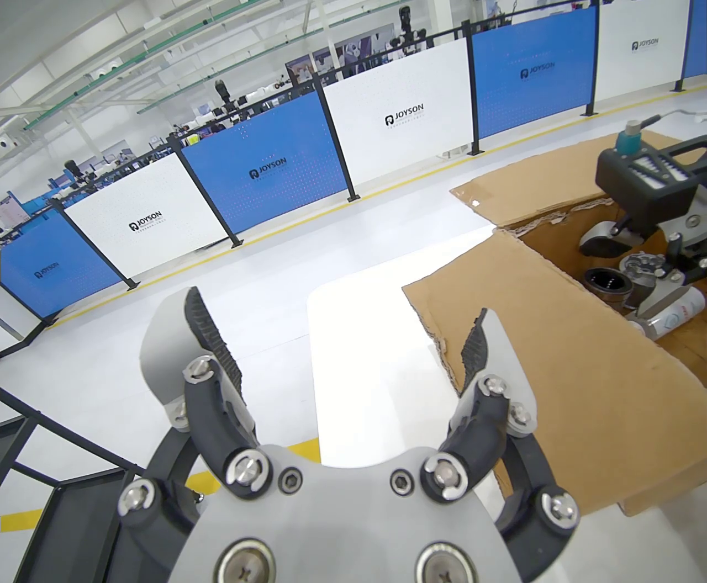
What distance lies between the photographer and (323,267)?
6.434ft

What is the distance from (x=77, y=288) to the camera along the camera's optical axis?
2805 millimetres

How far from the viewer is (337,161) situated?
2.60m

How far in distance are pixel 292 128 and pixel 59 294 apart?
10.417 feet

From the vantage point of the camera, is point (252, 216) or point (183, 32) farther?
point (183, 32)

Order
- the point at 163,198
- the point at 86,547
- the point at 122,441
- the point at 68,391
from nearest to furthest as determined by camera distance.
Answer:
the point at 86,547 < the point at 122,441 < the point at 68,391 < the point at 163,198

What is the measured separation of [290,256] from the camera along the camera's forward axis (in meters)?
2.25

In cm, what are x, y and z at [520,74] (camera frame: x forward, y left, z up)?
(232.9, -168.5, 211.0)

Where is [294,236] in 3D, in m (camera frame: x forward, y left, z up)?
(2.534, 0.464, 0.582)

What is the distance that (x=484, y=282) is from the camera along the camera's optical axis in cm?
25.0

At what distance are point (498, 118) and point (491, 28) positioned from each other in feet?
2.49

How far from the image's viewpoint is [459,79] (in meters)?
2.30

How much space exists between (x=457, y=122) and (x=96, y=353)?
385.4 centimetres

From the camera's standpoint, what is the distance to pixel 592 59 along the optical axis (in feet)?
7.51

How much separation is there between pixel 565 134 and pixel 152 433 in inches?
159.49

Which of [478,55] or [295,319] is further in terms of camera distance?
[478,55]

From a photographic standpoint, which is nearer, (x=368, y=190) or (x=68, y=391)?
(x=68, y=391)

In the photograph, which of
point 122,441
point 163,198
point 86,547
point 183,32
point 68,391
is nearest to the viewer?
point 86,547

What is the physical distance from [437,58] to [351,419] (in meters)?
3.02

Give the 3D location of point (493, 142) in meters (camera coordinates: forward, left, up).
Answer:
(2.816, -1.661, 1.704)

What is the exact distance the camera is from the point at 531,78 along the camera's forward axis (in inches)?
92.71

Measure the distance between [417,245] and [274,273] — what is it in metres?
1.12

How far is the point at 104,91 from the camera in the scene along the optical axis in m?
5.61
